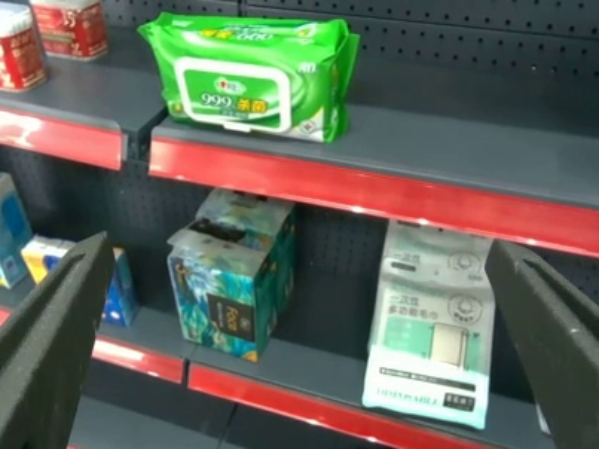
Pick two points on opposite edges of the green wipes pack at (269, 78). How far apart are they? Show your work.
Physical size ≈ 18.3 cm
Opposite edges: (161, 74), (348, 81)
Apparent size = sqrt((348 - 161)^2 + (81 - 74)^2) = 187 px
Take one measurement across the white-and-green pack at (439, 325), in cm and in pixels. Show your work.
Physical size ≈ 17.0 cm
Opposite edges: (375, 316), (491, 333)
Apparent size = sqrt((491 - 375)^2 + (333 - 316)^2) = 117 px
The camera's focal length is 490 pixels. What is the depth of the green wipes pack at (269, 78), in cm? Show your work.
Depth = focal length * physical size / apparent size = 490 * 18.3 / 187 = 48.0 cm
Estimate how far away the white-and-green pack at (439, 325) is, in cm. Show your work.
Depth = focal length * physical size / apparent size = 490 * 17.0 / 117 = 71.2 cm
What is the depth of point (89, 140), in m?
0.512
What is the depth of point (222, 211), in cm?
72.7
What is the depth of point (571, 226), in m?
0.426
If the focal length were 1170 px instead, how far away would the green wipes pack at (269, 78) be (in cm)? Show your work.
Depth = focal length * physical size / apparent size = 1170 * 18.3 / 187 = 114.5 cm
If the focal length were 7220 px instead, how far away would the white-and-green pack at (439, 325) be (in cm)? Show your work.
Depth = focal length * physical size / apparent size = 7220 * 17.0 / 117 = 1049.1 cm
